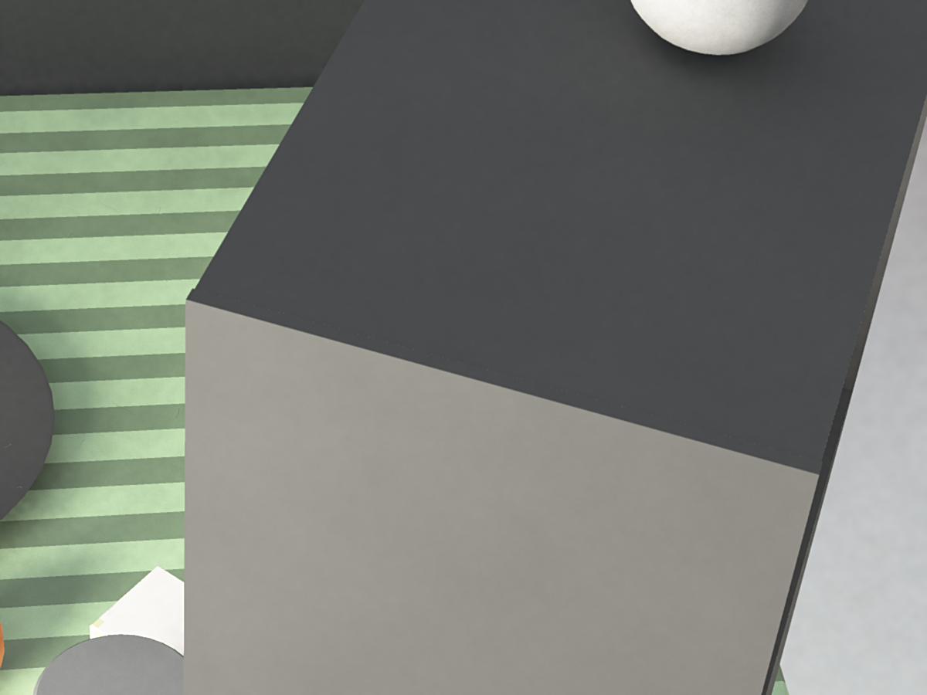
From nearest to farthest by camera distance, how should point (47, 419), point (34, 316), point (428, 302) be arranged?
point (428, 302)
point (47, 419)
point (34, 316)

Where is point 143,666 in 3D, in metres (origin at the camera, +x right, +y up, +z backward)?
(-0.155, -0.154, -1.209)

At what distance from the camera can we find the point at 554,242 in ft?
2.558

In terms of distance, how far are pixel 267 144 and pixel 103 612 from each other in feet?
1.394

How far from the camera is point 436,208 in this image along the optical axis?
2.582 ft

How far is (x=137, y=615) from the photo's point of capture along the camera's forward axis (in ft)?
4.405

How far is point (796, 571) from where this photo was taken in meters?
1.075

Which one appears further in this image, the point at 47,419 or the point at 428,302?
the point at 47,419

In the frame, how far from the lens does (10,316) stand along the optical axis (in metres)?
1.567

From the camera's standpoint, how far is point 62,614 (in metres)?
1.400

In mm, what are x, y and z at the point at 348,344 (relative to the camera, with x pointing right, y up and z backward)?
(-34, 1, -739)

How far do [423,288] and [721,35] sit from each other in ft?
0.474

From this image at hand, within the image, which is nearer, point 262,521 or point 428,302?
point 428,302

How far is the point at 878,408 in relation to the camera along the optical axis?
2.840 m

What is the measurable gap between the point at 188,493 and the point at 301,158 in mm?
114

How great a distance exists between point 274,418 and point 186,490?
5.3 centimetres

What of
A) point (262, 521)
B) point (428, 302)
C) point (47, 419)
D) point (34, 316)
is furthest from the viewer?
point (34, 316)

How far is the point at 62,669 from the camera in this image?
120.4cm

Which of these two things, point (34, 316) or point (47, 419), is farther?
point (34, 316)

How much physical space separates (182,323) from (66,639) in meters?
0.262

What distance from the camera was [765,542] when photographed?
2.431ft

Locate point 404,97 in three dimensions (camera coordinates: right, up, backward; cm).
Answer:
(-1.9, 8.2, -82.5)

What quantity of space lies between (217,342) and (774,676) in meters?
0.623
